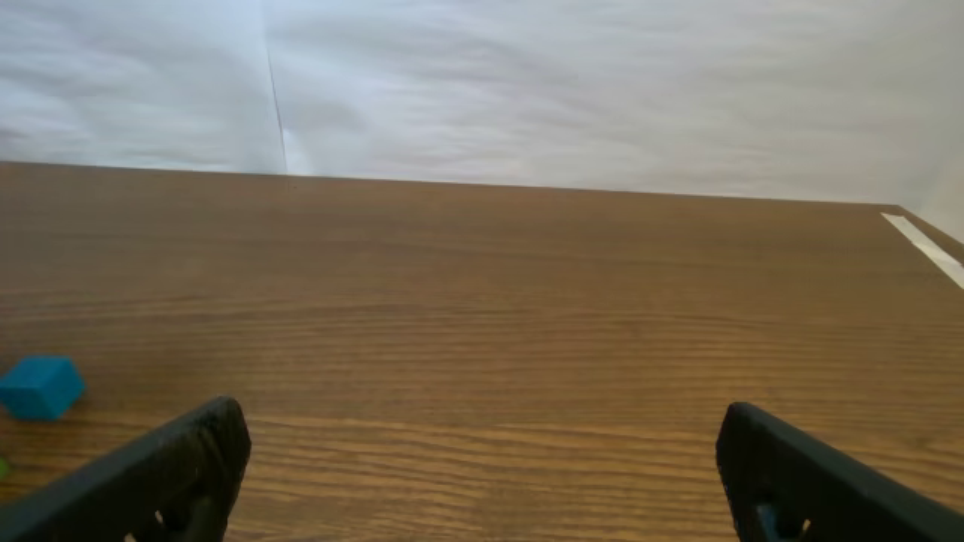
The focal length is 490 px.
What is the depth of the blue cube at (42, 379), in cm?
29.6
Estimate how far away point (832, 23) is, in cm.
53.7
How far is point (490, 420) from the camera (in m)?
0.318
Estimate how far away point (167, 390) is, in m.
0.324
